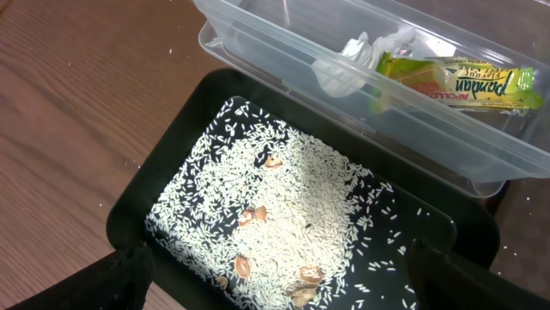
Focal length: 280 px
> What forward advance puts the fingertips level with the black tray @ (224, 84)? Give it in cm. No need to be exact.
around 20 cm
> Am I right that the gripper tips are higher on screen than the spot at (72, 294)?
yes
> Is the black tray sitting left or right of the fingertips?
left
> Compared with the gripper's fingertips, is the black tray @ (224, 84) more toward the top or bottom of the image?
top
